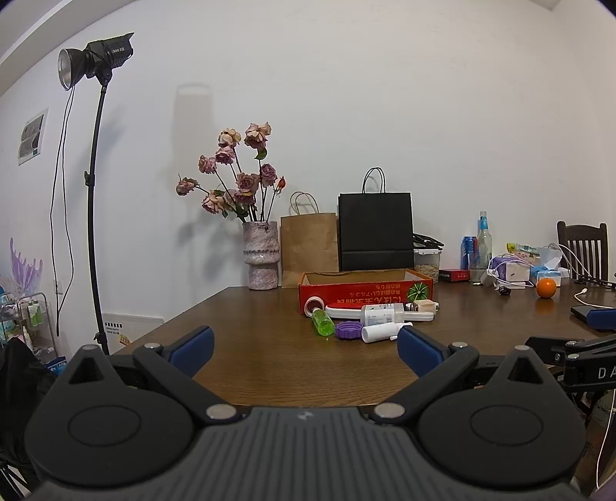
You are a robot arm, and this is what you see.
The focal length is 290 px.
Prompt: ok so the light stand at 90,202 and the purple cap at 348,332, which one is further away from the camera in this shot
Use a full sentence.
Response: From the camera's viewpoint, the farther of the light stand at 90,202 and the purple cap at 348,332 is the light stand.

Prompt: From where this photo was taken, how far away is the shallow red cardboard box at 365,291? A rough figure will do. Use a full sentence.
Response: The depth of the shallow red cardboard box at 365,291 is 66 cm.

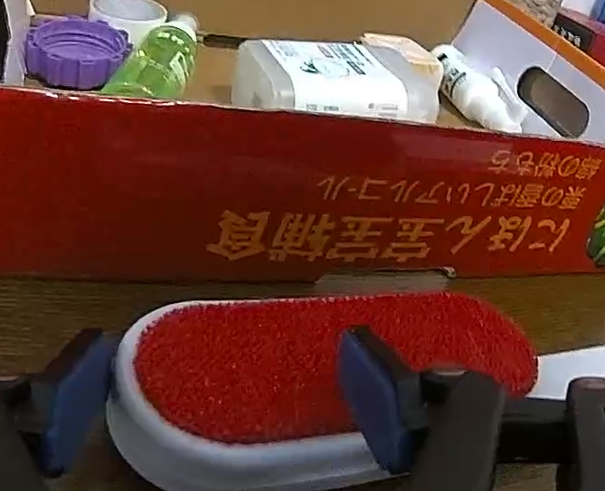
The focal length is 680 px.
Prompt: ok so the red cardboard box at 278,201 and the lint brush at 306,395, which one is further away from the camera in this shot
Use a full sentence.
Response: From the camera's viewpoint, the farther of the red cardboard box at 278,201 and the lint brush at 306,395 is the red cardboard box.

Prompt: From where this photo was taken, how far away is the spot at pixel 14,182? A rough figure will do. Use a full sentence.
Response: The depth of the spot at pixel 14,182 is 18 cm.

